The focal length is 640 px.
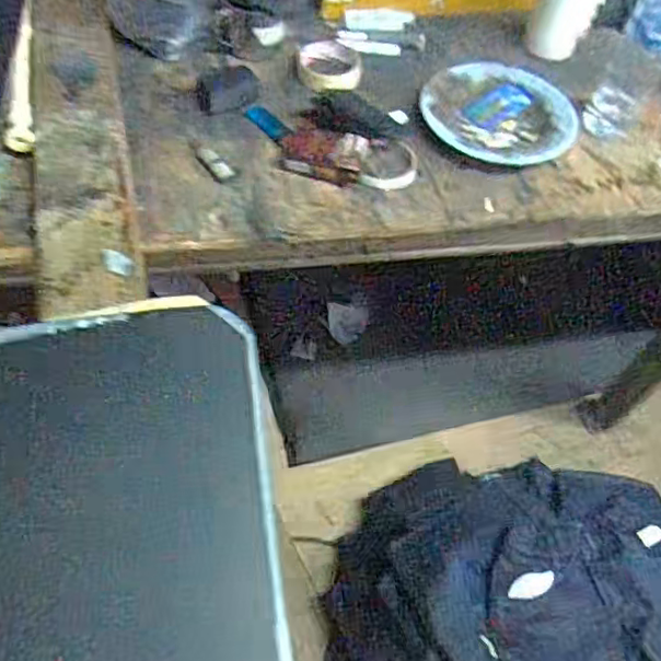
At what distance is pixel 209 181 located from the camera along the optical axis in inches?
28.62

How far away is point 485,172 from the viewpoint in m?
0.787

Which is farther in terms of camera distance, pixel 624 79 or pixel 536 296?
pixel 536 296

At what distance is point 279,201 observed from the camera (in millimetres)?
726

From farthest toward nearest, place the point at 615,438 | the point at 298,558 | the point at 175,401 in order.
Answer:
1. the point at 615,438
2. the point at 298,558
3. the point at 175,401

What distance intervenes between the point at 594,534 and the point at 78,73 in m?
0.973

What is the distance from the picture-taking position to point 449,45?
96.1 cm

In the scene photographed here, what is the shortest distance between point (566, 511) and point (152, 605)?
0.758 m

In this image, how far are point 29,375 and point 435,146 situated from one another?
54.1 cm

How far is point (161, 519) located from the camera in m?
0.511

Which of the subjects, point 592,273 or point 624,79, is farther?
point 592,273

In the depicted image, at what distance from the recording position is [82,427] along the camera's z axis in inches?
20.89

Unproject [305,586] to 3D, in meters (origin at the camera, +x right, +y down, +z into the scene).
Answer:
(-0.049, 0.511, 1.278)

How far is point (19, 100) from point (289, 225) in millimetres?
346

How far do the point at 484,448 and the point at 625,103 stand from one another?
0.831 m

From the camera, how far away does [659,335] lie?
1164 mm

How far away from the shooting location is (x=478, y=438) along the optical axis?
4.755ft

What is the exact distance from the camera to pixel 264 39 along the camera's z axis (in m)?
0.853

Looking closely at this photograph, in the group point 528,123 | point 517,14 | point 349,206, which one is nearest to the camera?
point 349,206

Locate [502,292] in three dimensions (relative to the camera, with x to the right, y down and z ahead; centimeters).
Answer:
(33.4, -7.3, 124.0)

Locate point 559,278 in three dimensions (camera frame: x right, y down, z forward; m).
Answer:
(0.429, -0.097, 1.197)

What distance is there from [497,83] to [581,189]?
0.617 feet

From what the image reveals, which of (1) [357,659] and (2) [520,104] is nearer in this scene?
(2) [520,104]
